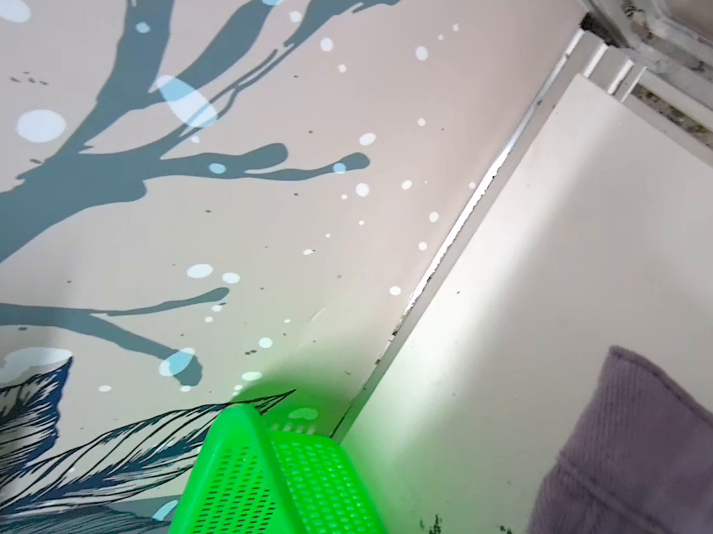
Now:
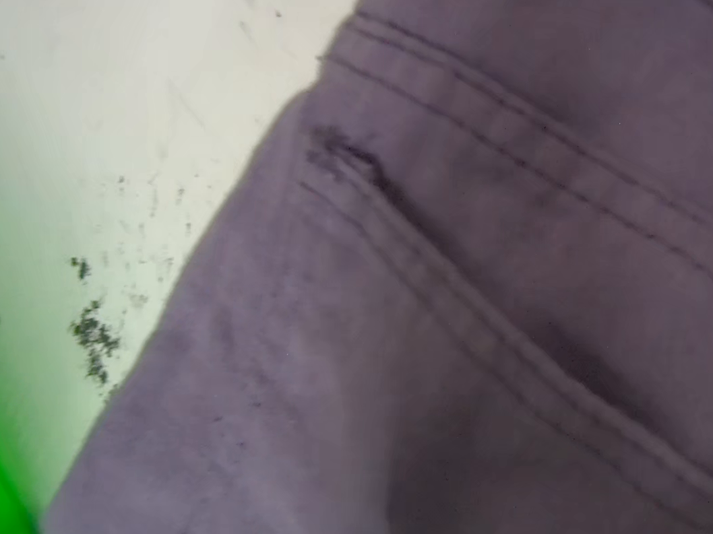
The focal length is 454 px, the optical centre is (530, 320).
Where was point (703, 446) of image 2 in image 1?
out of view
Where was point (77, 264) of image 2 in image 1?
[504, 531]
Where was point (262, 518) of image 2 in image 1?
out of view
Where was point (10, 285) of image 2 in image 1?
[454, 528]
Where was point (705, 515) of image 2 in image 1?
out of view
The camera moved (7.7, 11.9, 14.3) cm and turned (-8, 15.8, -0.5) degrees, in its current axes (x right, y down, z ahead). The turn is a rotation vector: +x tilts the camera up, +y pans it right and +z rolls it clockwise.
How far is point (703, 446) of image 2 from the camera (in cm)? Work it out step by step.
Same point in image 1: out of view, so can't triangulate
Depth by eye: about 9.4 cm
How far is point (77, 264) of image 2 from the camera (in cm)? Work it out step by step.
Same point in image 1: (504, 531)
Lens distortion: small, but non-square pixels can throw off triangulation
Depth by eye: about 19.1 cm
